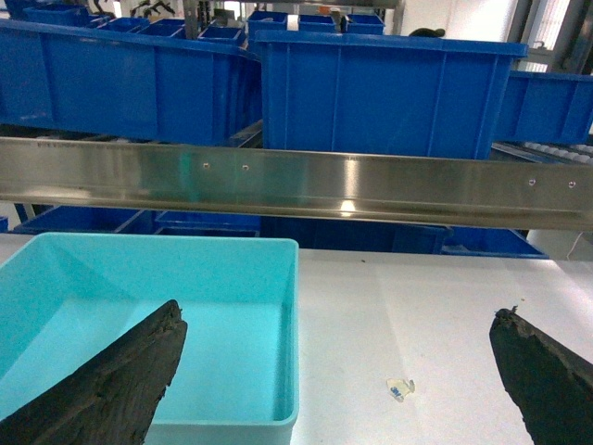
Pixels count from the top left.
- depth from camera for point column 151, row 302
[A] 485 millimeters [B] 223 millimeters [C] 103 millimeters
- [A]
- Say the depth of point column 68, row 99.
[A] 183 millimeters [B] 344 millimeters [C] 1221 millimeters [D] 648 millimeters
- [D]
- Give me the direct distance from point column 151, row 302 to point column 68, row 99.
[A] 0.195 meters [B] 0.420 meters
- [B]
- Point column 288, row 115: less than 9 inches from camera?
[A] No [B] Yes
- [A]
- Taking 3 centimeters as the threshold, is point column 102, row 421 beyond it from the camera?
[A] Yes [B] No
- [A]
